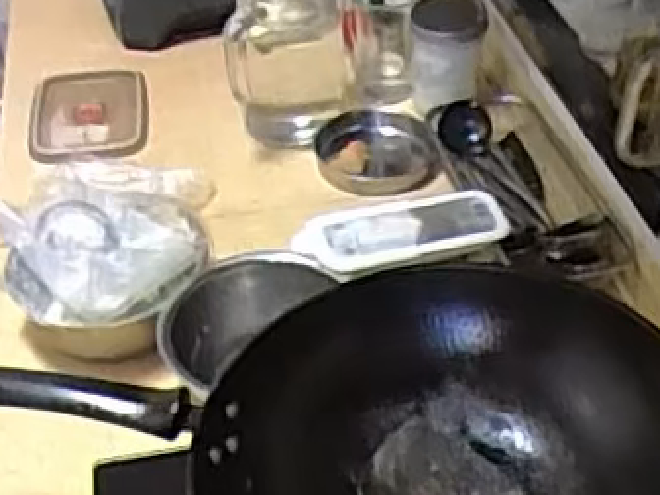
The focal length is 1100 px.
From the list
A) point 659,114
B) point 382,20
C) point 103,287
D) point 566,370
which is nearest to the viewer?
point 566,370

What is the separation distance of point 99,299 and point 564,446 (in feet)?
1.26

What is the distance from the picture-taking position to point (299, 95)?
1.26 meters

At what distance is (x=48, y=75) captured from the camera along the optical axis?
52.77 inches

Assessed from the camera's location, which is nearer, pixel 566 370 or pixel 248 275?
pixel 566 370

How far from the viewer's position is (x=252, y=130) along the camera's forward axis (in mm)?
1211

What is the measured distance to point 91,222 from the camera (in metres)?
0.95

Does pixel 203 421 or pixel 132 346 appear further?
pixel 132 346

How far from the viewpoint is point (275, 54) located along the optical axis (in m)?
1.20

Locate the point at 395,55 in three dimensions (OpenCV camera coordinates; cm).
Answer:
(7.4, -21.6, 123.2)

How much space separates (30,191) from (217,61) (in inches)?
12.48

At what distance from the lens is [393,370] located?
0.79 m

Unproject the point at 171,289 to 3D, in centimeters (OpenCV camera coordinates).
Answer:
(-13.0, 3.4, 91.5)

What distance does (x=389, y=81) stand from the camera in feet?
4.15

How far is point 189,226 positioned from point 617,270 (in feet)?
1.25

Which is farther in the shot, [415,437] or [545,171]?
[545,171]

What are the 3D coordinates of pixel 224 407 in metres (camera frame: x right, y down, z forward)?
(-0.069, 0.105, 0.736)

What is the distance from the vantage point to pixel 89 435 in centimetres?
89.9

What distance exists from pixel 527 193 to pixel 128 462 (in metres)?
0.47

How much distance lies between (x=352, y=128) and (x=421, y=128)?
75 mm

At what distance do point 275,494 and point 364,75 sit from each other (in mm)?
607

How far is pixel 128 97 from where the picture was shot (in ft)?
4.26

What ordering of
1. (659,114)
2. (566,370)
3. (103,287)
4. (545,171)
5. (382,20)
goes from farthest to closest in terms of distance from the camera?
(382,20), (545,171), (659,114), (103,287), (566,370)
